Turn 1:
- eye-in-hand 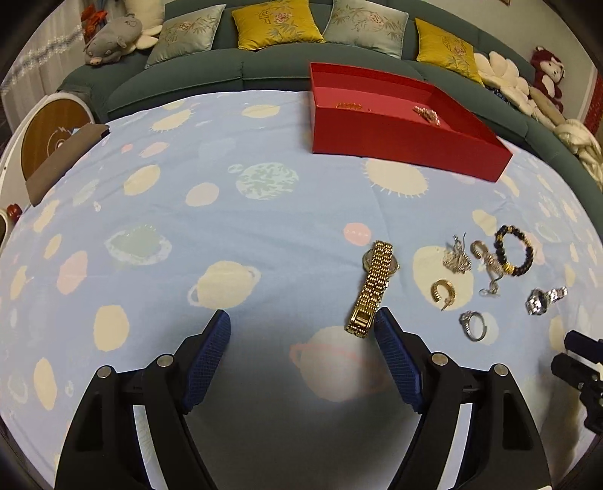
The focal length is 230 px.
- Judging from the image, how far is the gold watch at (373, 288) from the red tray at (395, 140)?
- about 14.5 centimeters
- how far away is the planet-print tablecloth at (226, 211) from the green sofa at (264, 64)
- about 80.6 centimeters
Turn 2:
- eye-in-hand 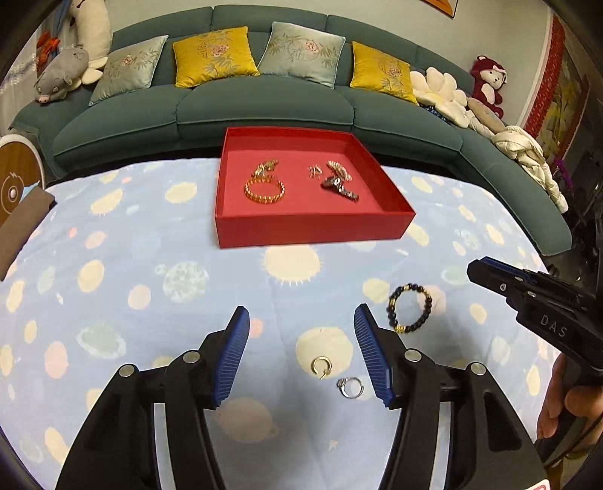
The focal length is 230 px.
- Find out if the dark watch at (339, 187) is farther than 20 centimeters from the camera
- yes
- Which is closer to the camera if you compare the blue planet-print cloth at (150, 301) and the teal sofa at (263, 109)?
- the blue planet-print cloth
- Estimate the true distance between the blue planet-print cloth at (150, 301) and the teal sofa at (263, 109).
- about 78.4 centimeters
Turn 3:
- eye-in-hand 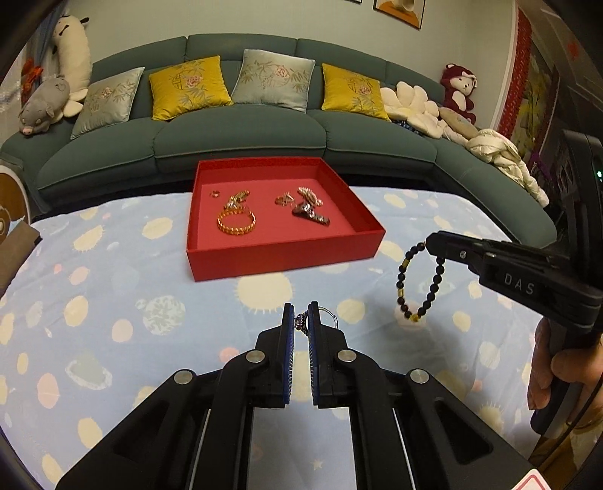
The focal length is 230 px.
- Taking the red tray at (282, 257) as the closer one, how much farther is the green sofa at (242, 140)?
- about 52.2 centimeters
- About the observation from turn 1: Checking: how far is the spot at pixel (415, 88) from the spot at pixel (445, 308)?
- about 40.2 centimeters
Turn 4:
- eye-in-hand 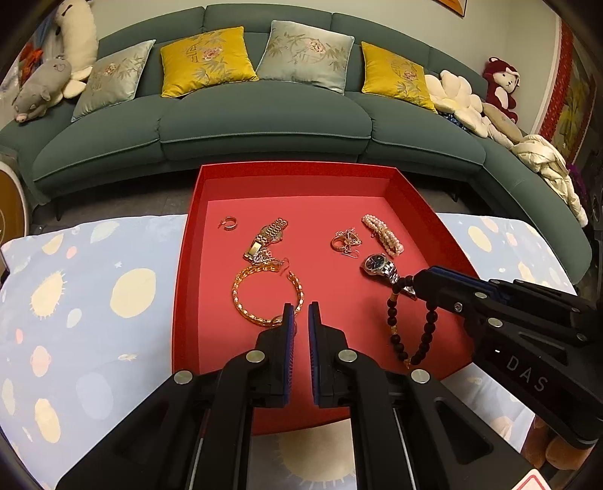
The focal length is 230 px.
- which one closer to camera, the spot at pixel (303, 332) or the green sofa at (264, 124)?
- the spot at pixel (303, 332)
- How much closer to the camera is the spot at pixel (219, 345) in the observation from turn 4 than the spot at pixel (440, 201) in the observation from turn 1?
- 2.7 centimeters
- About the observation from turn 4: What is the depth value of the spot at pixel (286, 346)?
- about 8.5 centimeters
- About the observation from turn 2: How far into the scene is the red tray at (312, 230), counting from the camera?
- about 25.5 centimeters
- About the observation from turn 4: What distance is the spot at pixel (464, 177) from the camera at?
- about 93.4 centimeters
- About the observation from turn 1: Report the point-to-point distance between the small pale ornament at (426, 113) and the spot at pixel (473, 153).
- about 15.4 centimeters
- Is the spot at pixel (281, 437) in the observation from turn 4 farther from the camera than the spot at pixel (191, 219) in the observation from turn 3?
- no
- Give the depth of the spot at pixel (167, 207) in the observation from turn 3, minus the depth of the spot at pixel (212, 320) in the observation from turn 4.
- 17.7 centimeters
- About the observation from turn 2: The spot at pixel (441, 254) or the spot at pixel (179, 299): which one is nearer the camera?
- the spot at pixel (179, 299)
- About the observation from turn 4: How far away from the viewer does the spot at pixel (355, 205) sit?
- about 28.2 centimeters
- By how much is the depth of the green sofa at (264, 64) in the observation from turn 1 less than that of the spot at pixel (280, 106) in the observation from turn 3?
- 41.8 centimeters
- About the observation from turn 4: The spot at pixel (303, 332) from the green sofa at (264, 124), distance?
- about 63.4 centimeters
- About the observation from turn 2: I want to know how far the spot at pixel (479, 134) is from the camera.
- about 117.6 centimeters
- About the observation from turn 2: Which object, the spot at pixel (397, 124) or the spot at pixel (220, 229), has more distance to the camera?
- the spot at pixel (397, 124)
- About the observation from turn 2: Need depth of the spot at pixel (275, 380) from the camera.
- about 17.6 centimeters
